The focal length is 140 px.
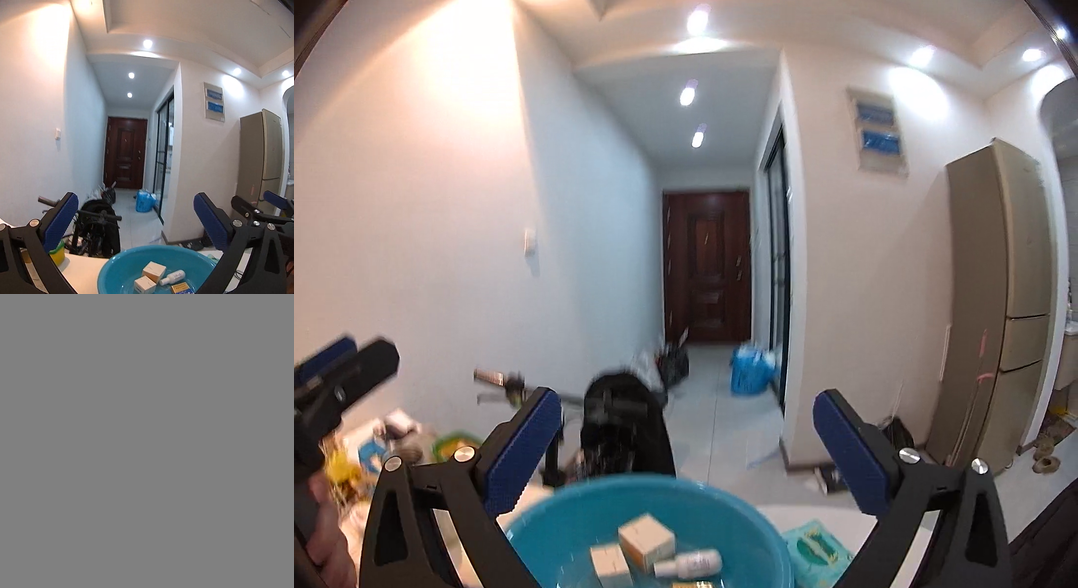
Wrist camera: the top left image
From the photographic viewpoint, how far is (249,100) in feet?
5.515

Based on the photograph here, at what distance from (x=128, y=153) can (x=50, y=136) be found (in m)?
3.035

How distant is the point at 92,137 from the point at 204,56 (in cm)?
226.0

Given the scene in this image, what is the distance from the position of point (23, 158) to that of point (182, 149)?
4.742 feet

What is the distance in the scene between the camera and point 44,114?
81.0cm

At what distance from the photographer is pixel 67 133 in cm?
129.4

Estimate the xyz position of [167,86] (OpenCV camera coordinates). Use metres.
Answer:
(0.357, -0.991, 2.134)

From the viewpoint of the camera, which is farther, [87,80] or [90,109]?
[90,109]

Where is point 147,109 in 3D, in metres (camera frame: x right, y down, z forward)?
(0.038, -1.064, 3.888)

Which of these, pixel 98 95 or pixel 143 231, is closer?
pixel 143 231

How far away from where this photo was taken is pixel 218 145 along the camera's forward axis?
1.547 meters

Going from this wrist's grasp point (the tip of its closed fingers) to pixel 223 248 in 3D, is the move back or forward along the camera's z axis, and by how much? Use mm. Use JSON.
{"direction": "back", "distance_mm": 64}

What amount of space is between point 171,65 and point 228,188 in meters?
1.803

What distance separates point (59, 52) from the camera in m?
0.796

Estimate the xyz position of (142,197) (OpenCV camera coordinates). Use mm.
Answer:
(-83, 961, 2503)

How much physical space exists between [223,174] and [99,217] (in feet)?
4.967

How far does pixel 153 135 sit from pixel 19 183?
117.23 inches

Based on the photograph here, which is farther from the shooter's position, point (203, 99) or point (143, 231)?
point (143, 231)

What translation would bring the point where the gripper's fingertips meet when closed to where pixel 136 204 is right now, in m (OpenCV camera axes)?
(-0.175, 1.073, 2.421)

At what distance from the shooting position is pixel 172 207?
4.965ft

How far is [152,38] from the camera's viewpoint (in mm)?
1233

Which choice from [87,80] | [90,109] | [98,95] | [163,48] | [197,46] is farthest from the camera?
[98,95]

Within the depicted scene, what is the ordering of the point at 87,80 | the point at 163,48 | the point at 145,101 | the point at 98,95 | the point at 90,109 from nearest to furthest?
the point at 163,48
the point at 87,80
the point at 90,109
the point at 98,95
the point at 145,101

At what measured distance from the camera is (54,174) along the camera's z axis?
1.028 m

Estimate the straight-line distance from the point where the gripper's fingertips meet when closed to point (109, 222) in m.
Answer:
0.682

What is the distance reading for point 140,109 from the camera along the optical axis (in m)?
3.944

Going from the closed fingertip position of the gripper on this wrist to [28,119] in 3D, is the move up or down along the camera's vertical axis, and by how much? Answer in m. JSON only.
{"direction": "up", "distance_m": 0.223}
